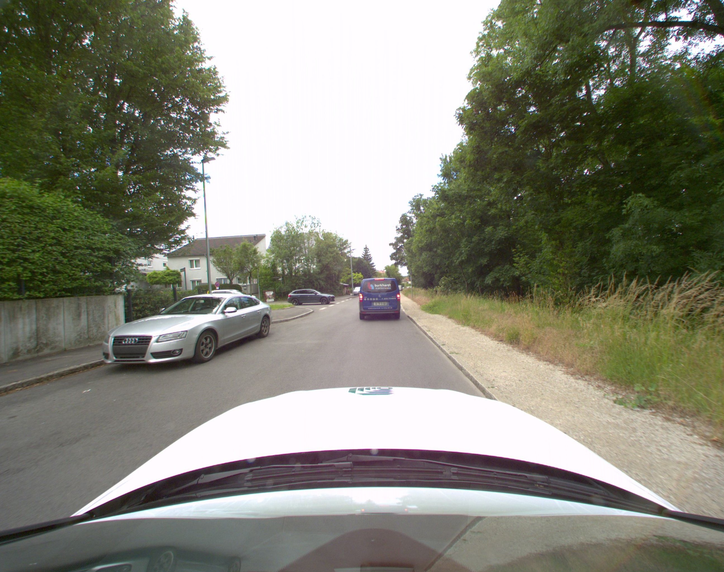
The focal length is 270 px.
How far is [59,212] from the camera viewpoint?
6568 millimetres

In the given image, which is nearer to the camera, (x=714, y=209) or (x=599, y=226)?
(x=714, y=209)

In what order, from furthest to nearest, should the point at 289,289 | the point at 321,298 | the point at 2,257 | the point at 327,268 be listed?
the point at 327,268
the point at 289,289
the point at 321,298
the point at 2,257

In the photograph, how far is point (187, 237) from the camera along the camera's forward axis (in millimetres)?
11095

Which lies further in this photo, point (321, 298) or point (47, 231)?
point (321, 298)

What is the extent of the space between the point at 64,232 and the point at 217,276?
106 feet

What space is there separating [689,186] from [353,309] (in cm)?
1507

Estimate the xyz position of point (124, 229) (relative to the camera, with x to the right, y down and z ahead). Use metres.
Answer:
(-7.57, -1.69, 8.46)

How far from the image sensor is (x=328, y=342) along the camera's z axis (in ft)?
24.2

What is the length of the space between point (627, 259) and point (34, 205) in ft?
57.6

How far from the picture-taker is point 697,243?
25.5ft

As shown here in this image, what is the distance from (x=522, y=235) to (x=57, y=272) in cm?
1992

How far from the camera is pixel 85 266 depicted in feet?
22.3

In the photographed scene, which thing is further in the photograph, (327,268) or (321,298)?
(327,268)

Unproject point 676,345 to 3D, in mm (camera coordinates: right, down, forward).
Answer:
(4153, 813, 3636)

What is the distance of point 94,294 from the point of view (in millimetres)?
8163

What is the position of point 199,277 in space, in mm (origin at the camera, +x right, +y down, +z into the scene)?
(-22558, -944, 36552)

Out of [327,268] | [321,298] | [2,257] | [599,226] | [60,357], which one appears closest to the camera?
[2,257]

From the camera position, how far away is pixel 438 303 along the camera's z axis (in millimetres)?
14416

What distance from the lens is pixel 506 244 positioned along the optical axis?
1683 cm

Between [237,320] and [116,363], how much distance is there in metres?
2.35

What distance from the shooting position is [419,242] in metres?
22.4

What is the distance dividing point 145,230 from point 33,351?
486 centimetres
